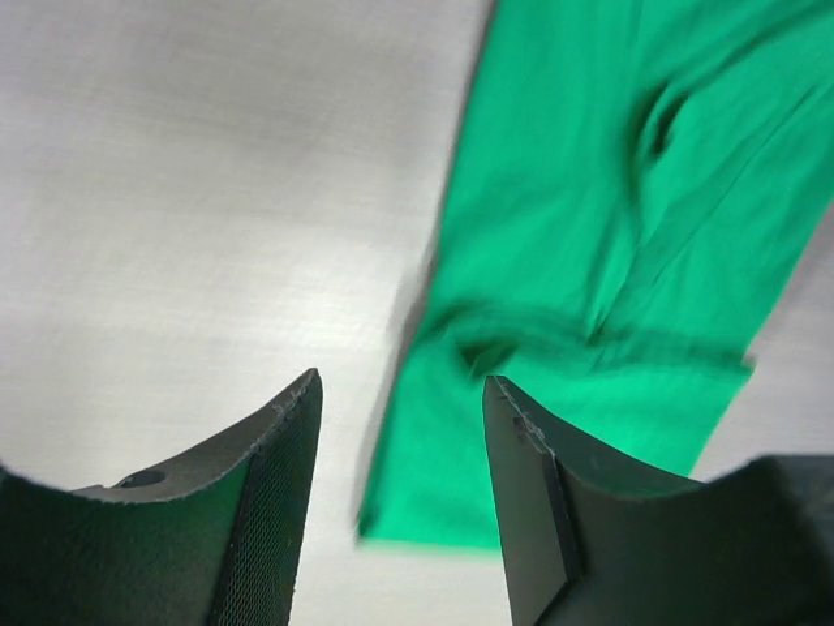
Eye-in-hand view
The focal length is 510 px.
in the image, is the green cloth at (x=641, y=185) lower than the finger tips No.
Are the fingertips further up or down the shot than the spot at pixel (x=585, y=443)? The fingertips are further up in the shot.
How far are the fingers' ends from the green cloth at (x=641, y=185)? Something like 17.9 cm.
